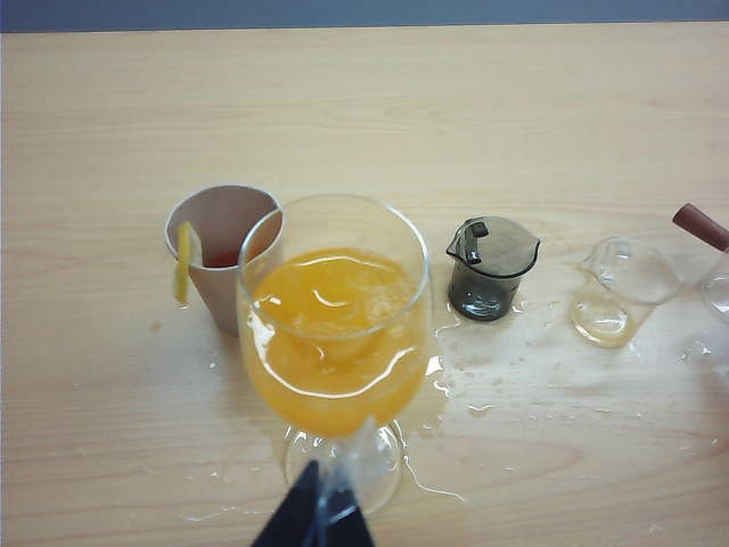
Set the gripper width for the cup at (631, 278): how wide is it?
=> Looks like 67 millimetres.
